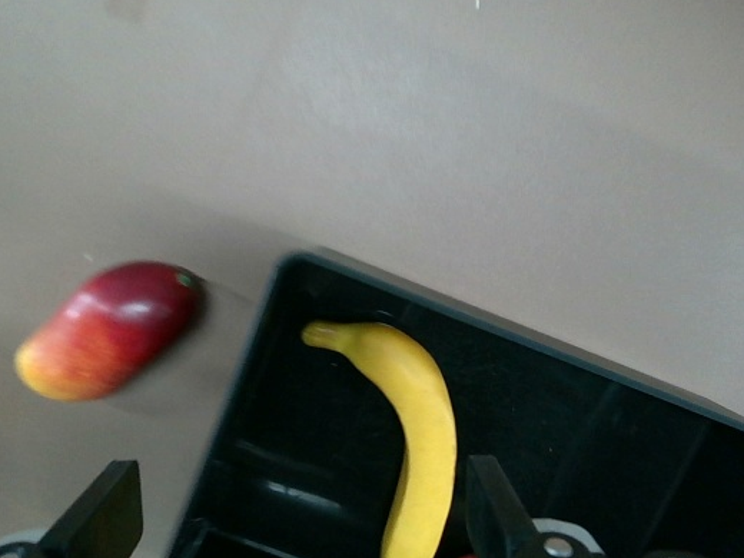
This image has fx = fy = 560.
In 'from the camera, the banana is on the ___ of the red mango', which option is incorrect, right or left? left
Suppose a robot labels objects in order along a horizontal pass, and the banana gets a later label than the red mango. Did it start at the left or right? left
Turn the image upside down: which of the red mango or the banana would now appear higher? the banana
